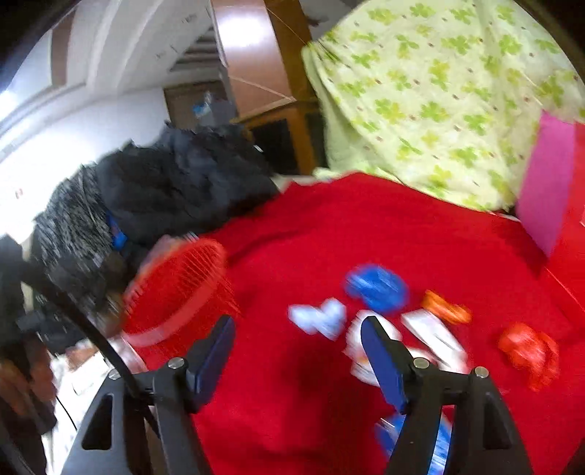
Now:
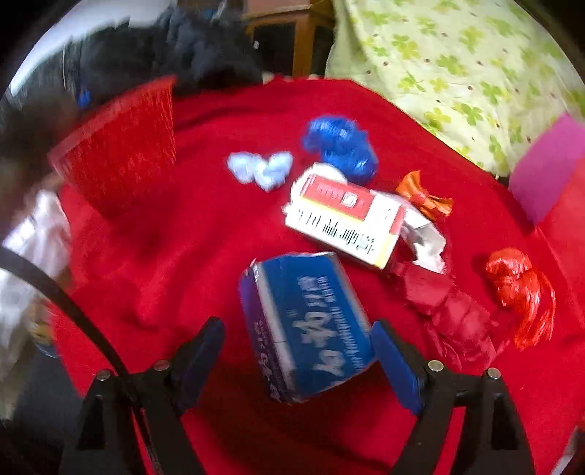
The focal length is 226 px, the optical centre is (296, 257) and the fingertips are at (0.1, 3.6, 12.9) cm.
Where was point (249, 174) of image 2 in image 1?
[311, 325]
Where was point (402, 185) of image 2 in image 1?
[426, 301]
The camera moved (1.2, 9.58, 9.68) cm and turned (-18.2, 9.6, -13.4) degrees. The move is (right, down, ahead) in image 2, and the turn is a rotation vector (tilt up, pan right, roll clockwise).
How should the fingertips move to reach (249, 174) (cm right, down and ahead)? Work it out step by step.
Match in image 1: (311, 325)
Lens distortion: too large to triangulate
Estimated depth ≈ 26.3 cm
Right of the camera ≈ -5.9 cm
Down from the camera ≈ -10.4 cm
From the fingertips = (right, down, depth) - fingertips = (-5.9, -10.4, 26.3) - (0.1, 3.6, 12.9) = (-6.0, -14.0, 13.4) cm
Between the fingers? no
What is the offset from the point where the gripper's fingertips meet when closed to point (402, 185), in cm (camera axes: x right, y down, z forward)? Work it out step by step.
Match in image 1: (426, 301)
Lens distortion: too large to triangulate
Estimated depth ≈ 22.9 cm
Right of the camera ≈ 12.2 cm
Down from the camera ≈ -8.3 cm
From the fingertips = (right, down, depth) - fingertips = (12.2, -8.3, 22.9) - (0.1, 3.6, 12.9) = (12.1, -11.9, 10.0) cm
Between the fingers? no
